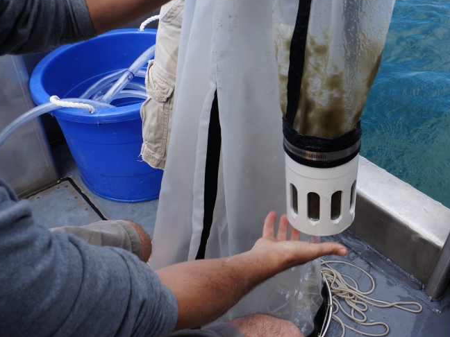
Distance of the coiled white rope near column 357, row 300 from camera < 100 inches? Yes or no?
Yes.
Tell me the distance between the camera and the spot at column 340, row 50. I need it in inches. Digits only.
31.4
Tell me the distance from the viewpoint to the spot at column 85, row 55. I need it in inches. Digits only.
62.4
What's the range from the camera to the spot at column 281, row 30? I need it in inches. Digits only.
32.7
